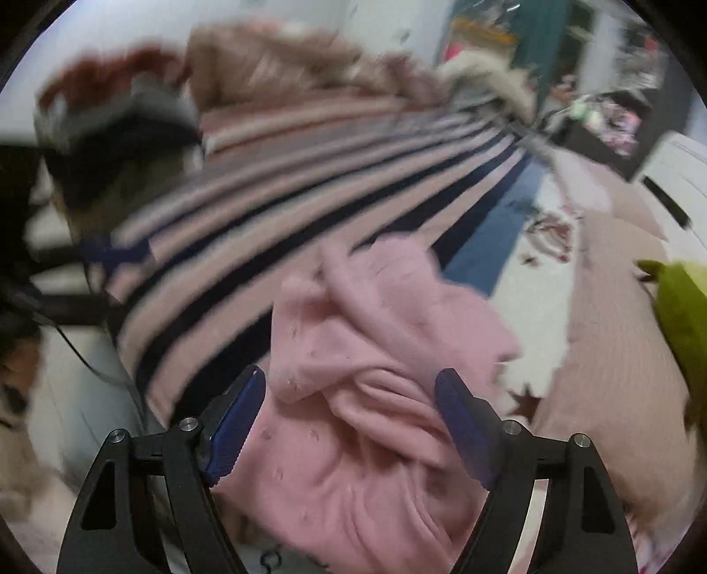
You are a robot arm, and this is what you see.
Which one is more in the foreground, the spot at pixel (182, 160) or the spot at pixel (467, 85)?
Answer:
The spot at pixel (182, 160)
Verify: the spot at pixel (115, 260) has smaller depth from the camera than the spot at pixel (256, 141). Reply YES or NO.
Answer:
YES
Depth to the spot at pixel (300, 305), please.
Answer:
Roughly 0.157m
